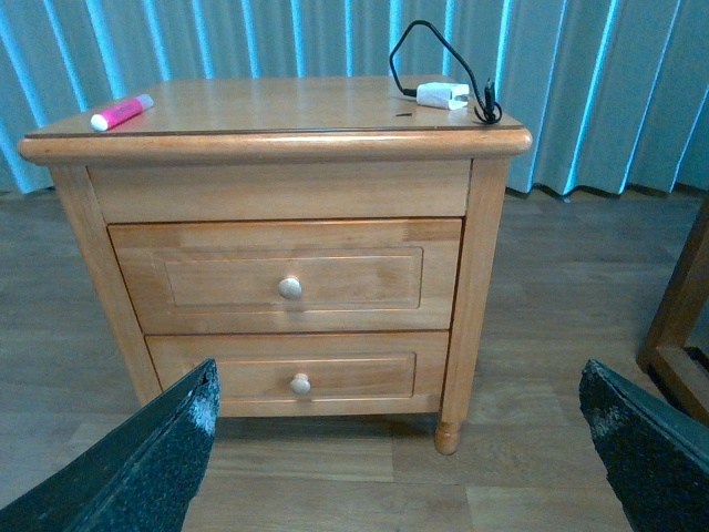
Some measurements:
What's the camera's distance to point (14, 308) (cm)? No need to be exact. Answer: 100 centimetres.
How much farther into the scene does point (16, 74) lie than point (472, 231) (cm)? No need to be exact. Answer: 89 centimetres.
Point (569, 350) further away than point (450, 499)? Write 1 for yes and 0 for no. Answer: 1
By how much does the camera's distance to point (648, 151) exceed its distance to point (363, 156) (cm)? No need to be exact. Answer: 107 centimetres.
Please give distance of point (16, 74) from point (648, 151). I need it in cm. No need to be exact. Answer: 205 centimetres.
